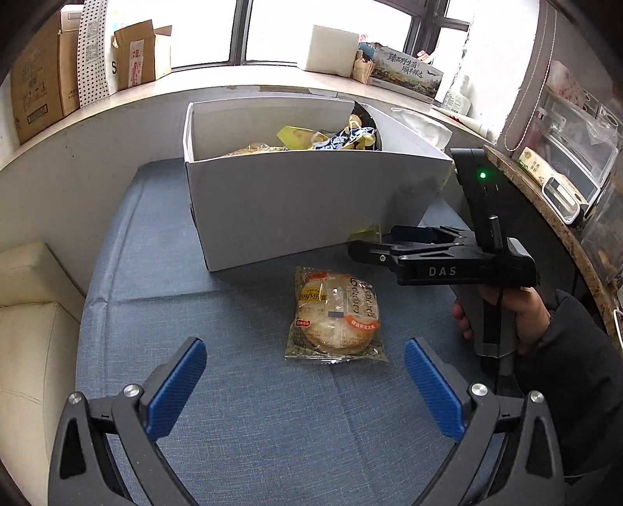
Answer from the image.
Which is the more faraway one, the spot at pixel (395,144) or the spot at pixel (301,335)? spot at pixel (395,144)
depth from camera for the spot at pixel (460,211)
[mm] 708
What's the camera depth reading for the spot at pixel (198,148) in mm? 296
